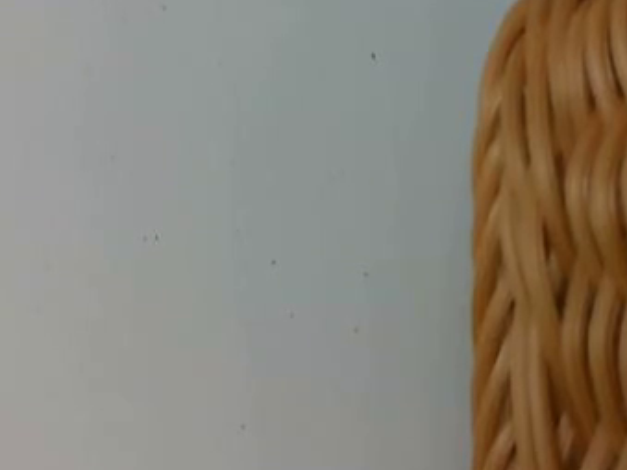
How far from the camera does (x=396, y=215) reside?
1.007ft

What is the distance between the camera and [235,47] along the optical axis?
287 mm

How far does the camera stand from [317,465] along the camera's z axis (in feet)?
0.94

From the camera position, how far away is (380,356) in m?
0.30

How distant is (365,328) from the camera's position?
29.9 cm

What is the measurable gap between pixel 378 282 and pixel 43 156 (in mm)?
94

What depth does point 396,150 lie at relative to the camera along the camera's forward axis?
1.015ft

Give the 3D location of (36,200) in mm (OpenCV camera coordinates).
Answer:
(-61, -8, 256)

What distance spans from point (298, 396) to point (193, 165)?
0.06m

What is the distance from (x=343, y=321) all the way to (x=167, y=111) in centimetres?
7.0

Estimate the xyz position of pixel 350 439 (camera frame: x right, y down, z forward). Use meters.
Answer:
(0.010, 0.053, 0.293)

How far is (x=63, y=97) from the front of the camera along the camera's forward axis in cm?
26.2

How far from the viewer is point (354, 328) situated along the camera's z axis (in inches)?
11.69

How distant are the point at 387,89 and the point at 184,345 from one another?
0.09 m

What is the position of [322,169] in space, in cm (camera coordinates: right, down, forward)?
(0.2, -1.7, 29.7)

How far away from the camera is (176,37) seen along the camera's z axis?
0.915 ft

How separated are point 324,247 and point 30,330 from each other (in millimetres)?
79
